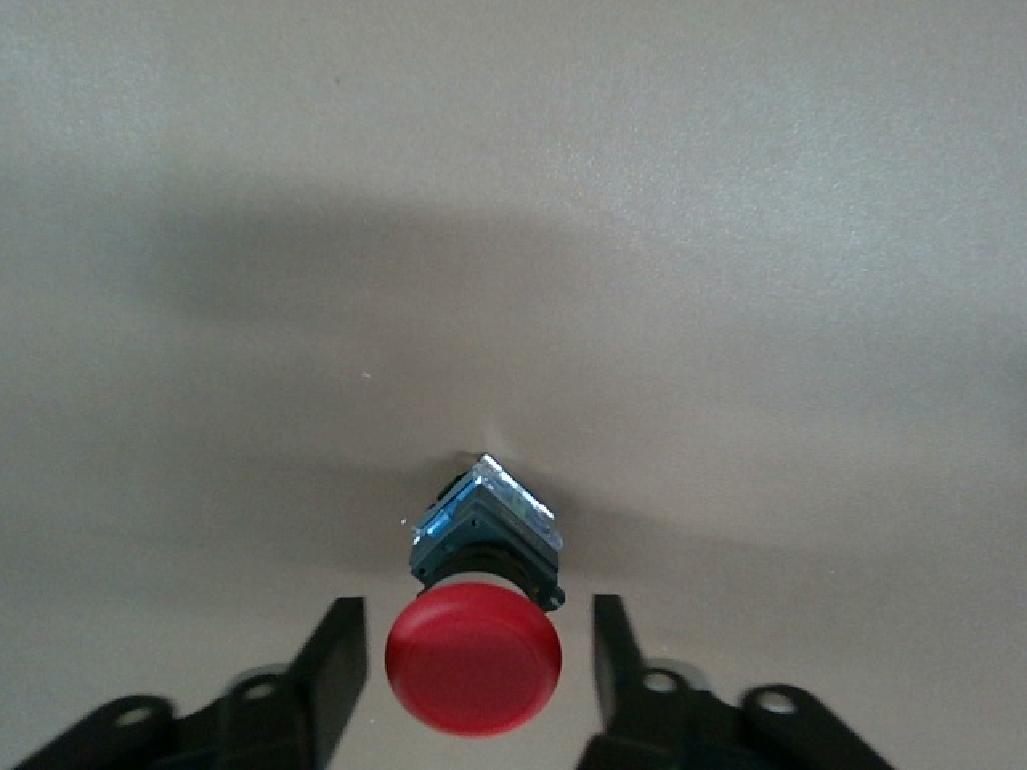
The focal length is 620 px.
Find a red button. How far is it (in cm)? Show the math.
Pixel: (472, 650)
Endpoints: (385, 659), (560, 659)
Size in the image = 560 - 385 = 175 px
True size ≈ 3.7 cm
Depth = focal length × true size / size in the image = 620 × 3.7 / 175 = 13.1 cm
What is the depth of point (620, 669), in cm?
12.2
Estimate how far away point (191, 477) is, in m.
0.20
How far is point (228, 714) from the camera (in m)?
0.11
